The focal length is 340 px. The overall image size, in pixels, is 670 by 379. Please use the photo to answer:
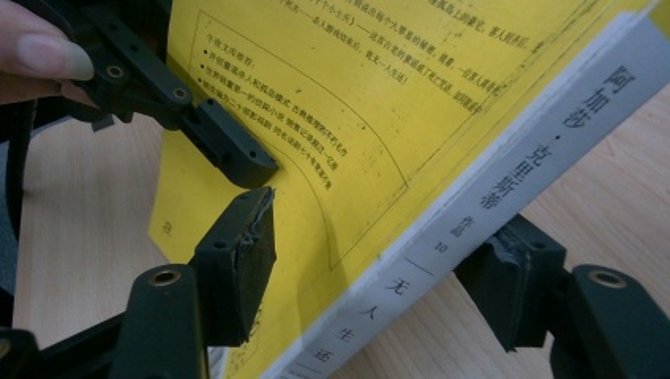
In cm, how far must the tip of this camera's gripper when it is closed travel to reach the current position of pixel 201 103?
7.6

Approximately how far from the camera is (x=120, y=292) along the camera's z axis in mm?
221

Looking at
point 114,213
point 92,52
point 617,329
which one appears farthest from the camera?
point 114,213

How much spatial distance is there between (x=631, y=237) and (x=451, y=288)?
0.379ft

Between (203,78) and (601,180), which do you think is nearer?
(203,78)

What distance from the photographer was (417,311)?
19.6 centimetres

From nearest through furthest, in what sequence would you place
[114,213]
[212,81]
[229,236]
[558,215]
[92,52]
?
[229,236]
[92,52]
[212,81]
[558,215]
[114,213]

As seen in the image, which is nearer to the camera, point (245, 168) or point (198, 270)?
point (198, 270)

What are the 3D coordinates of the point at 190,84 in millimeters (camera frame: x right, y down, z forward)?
(-66, -48, 158)

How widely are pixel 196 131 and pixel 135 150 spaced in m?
0.211

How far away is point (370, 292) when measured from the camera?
93 millimetres

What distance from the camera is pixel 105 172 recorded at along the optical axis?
0.964ft

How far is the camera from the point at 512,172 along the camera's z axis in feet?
0.207

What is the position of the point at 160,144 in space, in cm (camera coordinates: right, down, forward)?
(-15.7, -4.0, 30.9)

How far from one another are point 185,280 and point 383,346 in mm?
152

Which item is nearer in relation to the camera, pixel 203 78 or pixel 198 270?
pixel 198 270

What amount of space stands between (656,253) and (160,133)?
380mm

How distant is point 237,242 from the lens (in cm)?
7.0

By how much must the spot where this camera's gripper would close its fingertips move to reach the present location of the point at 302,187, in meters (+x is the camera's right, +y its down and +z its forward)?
(-0.021, -0.007, 0.023)

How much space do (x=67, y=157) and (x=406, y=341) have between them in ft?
1.084

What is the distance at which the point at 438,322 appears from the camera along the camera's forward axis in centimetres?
19.0

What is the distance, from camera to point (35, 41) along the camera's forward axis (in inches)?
4.45

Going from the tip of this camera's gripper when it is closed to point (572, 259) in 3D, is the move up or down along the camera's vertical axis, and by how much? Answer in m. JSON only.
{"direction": "down", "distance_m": 0.035}

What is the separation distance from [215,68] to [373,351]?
0.535 ft

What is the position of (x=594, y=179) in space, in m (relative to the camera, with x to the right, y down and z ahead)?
(0.180, -0.007, 0.235)

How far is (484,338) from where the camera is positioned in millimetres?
181

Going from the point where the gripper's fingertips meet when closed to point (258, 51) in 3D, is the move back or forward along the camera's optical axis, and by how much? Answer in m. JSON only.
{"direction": "forward", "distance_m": 0.023}
